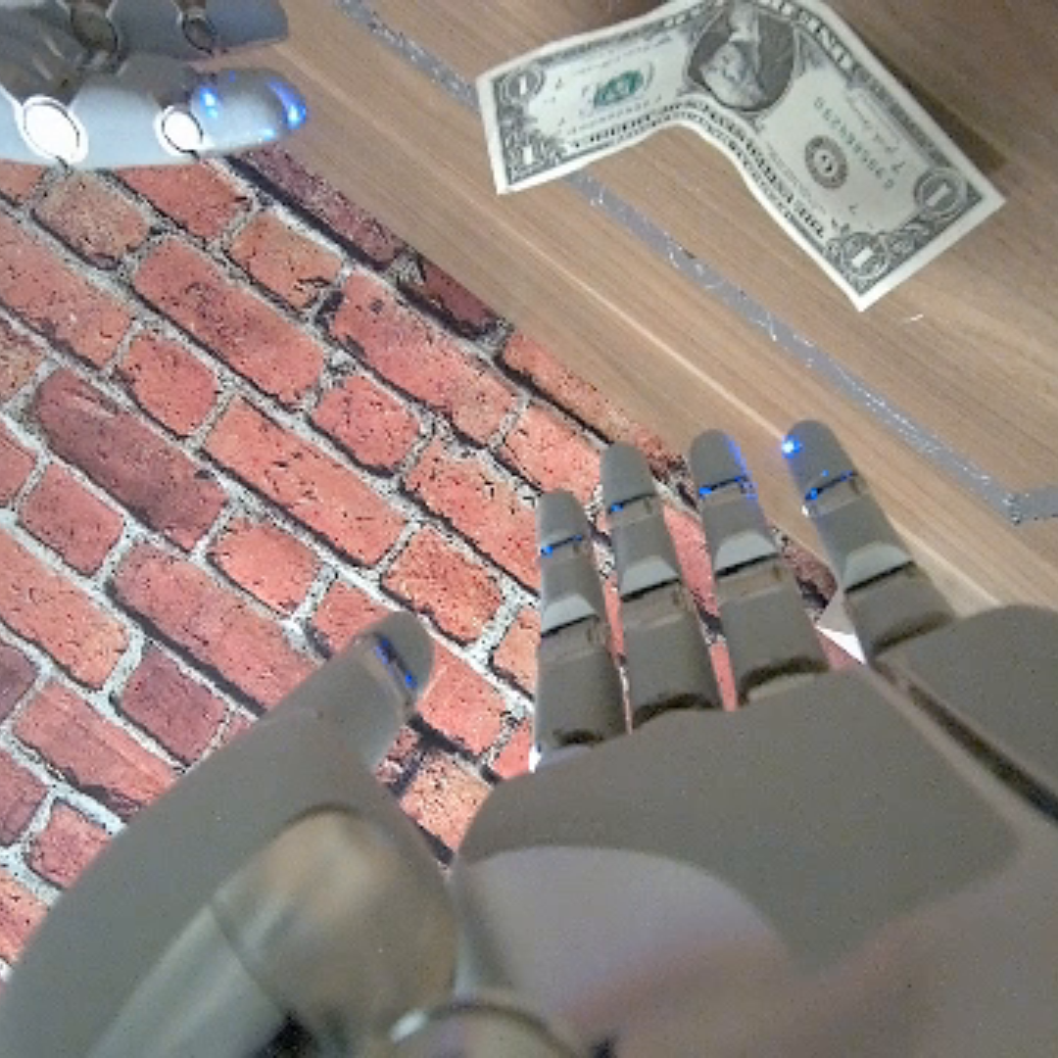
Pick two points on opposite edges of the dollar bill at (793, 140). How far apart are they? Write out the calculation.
True size ≈ 12.4 cm
Endpoints: (526, 54), (998, 206)
Size in pixels = sqrt((998 - 526)^2 + (206 - 54)^2) = 496 px
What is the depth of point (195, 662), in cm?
53.3
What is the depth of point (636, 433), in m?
0.555
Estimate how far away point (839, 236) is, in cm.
21.5
